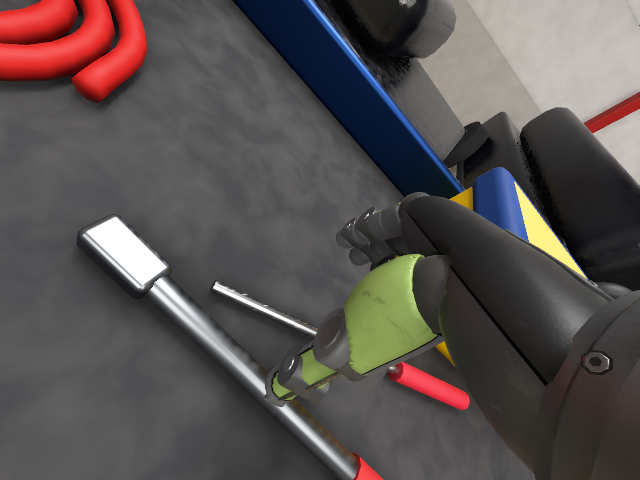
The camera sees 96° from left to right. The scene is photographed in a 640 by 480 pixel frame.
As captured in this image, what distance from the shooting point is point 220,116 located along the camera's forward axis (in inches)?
13.58

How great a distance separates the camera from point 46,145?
0.712 ft

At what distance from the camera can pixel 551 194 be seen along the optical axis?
225.1 cm

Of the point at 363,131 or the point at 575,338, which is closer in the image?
the point at 575,338

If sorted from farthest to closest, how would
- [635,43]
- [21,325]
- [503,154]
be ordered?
[635,43] → [503,154] → [21,325]

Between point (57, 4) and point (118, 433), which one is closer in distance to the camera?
point (118, 433)

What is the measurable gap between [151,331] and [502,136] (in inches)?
162.40

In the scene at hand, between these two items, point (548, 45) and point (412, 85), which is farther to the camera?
point (548, 45)

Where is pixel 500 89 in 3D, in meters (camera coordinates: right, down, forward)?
(3.128, -2.608, 4.988)

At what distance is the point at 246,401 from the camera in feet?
0.76

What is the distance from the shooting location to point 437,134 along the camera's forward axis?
207.8 cm

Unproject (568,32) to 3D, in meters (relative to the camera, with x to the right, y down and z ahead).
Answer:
(3.712, -3.099, 4.299)

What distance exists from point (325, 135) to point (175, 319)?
1.233 ft

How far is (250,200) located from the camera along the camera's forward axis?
0.32 meters

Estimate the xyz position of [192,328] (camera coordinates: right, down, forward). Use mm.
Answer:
(-92, 64, 209)

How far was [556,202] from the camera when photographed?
2148 mm

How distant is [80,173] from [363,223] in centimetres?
22.3

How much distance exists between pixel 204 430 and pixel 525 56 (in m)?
6.37

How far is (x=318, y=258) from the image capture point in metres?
0.35

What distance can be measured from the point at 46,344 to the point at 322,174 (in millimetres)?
345

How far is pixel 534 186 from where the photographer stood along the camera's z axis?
8.595ft

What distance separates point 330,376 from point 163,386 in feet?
0.50

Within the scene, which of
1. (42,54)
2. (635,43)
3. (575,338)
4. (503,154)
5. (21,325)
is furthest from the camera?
(635,43)
